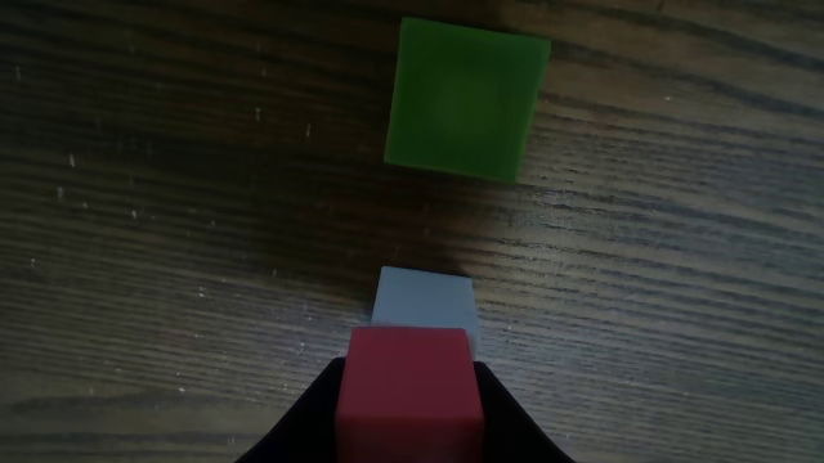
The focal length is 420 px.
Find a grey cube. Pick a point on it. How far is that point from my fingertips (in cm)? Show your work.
Where the fingertips would meet: at (403, 386), depth: about 9.6 cm
Grey cube: at (428, 309), depth: about 10.6 cm
Forward = object depth - fingertip depth = 10.6 - 9.6 = 1.0 cm
Right of the fingertips: about 0.6 cm
Down from the fingertips: about -1.6 cm
Straight-line distance = sqrt(forward^2 + right^2 + down^2) = sqrt(1.0^2 + 0.6^2 + (-1.6)^2) = 2.0 cm
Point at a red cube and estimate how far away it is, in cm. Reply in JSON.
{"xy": [411, 383], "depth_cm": 7.8}
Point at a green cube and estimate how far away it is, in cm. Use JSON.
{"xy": [466, 95], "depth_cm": 7.5}
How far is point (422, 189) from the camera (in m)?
0.11
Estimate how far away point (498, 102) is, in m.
0.07
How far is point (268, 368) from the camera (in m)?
0.14
